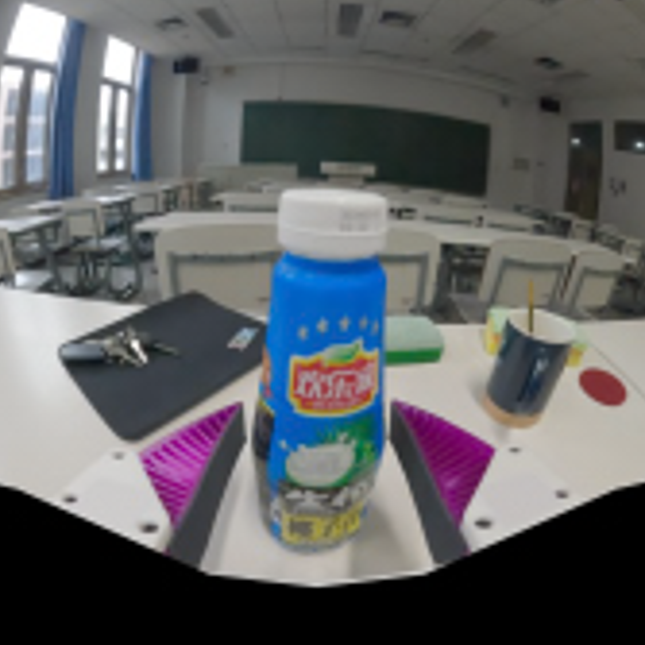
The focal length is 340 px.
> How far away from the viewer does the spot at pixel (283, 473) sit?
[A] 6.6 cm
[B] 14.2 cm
B
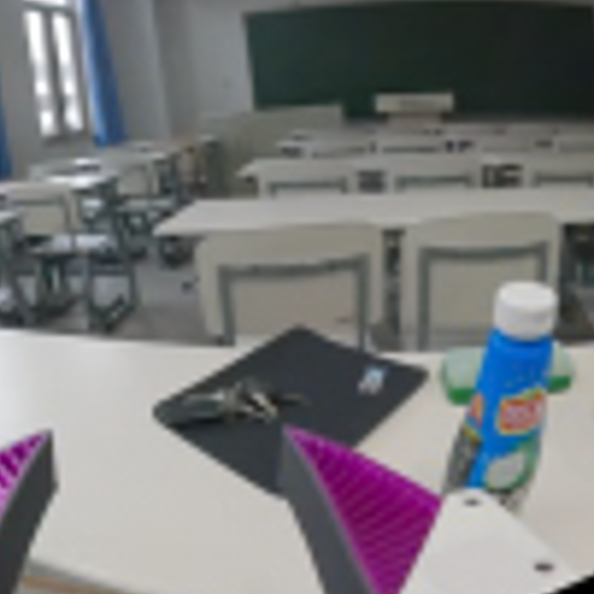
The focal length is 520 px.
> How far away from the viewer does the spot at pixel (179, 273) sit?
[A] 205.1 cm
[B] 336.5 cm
B
